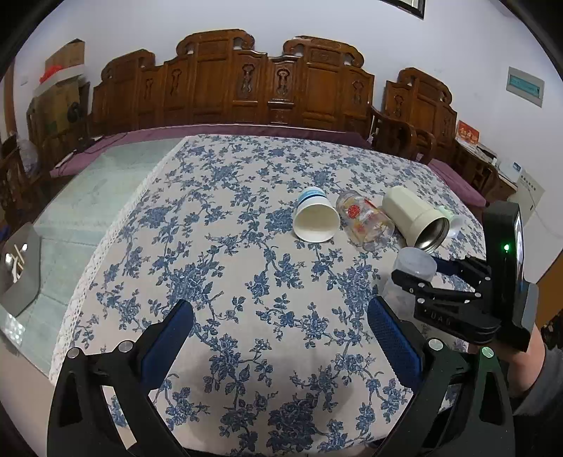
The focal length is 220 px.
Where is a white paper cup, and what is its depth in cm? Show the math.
Pixel: (315, 219)
Edges: (295, 210), (339, 221)
Apparent size = sqrt((339 - 295)^2 + (221 - 210)^2) = 45 px
True size ≈ 6.9 cm
Depth = focal length * true size / apparent size = 220 * 6.9 / 45 = 33.7 cm
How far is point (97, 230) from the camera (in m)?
0.32
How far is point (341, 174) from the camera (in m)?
0.54
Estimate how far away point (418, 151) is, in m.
0.87
